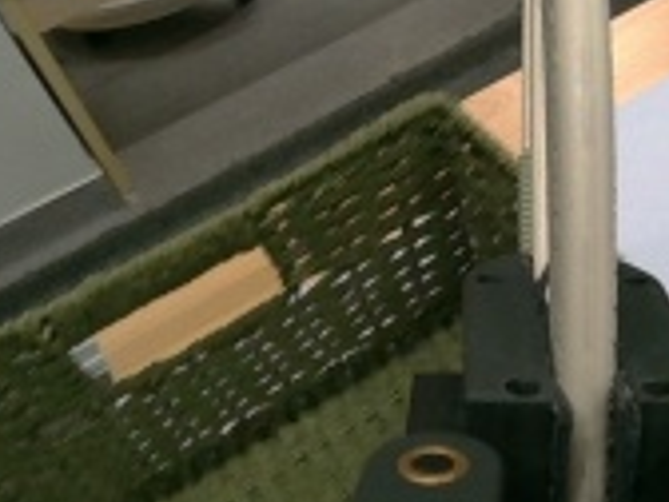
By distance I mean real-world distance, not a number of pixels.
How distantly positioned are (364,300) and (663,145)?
0.661 feet

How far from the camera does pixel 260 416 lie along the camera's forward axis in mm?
403

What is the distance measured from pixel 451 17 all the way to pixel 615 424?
173.5 cm

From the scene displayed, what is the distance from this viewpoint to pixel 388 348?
414mm

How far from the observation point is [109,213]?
5.186 ft

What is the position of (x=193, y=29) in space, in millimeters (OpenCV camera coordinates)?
(-294, -475, 1949)

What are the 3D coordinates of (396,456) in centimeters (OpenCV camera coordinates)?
(0.5, 1.7, 7.3)

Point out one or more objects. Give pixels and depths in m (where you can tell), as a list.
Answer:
- basket (221,340): 0.366 m
- hanger (575,201)

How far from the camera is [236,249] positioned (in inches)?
13.44

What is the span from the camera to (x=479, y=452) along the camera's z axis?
72 millimetres

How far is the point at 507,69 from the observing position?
5.154 ft

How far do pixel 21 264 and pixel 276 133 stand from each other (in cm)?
48.7

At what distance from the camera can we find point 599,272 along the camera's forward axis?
0.08m

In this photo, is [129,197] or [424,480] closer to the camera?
[424,480]

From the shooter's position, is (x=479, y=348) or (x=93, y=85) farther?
(x=93, y=85)

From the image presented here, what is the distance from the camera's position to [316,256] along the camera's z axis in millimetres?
364

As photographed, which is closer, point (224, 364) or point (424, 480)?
point (424, 480)

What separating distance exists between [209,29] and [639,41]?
148.2 cm
